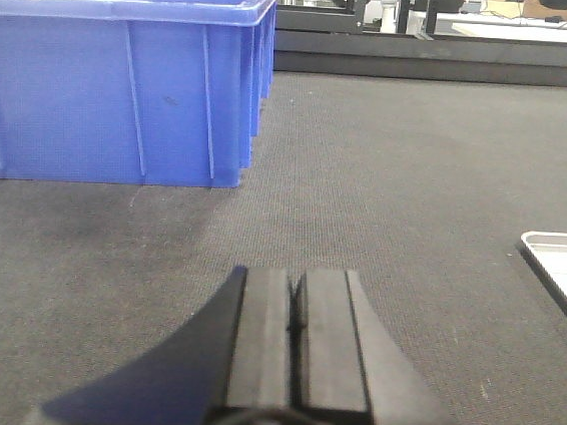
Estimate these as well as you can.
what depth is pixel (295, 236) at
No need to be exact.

Approximately 42 cm.

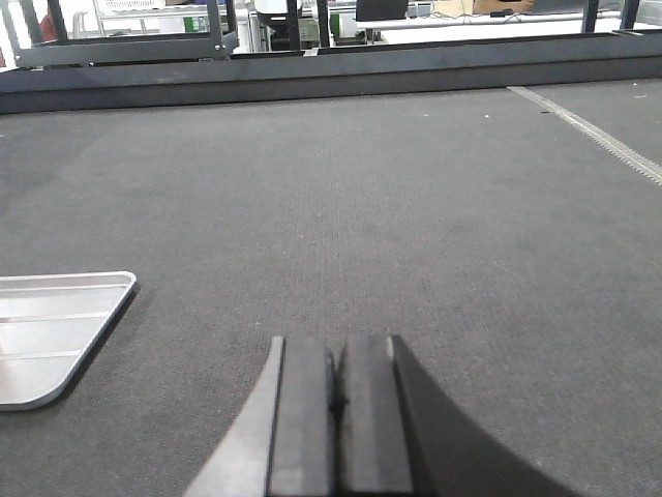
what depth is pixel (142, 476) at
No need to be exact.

Approximately 25 cm.

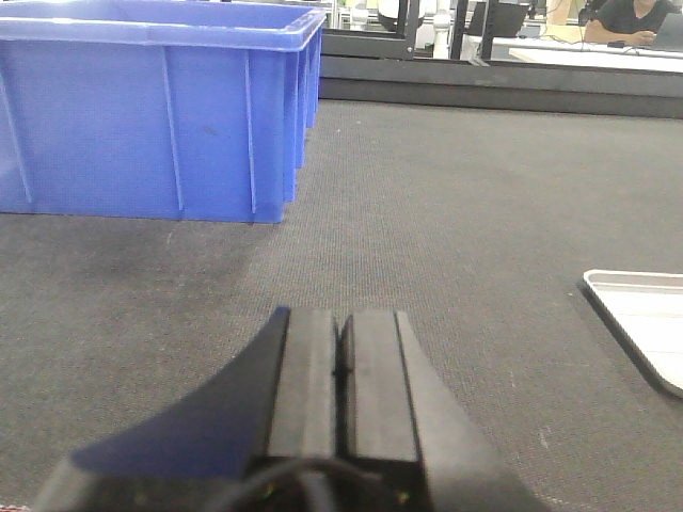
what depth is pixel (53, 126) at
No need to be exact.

Approximately 45 cm.

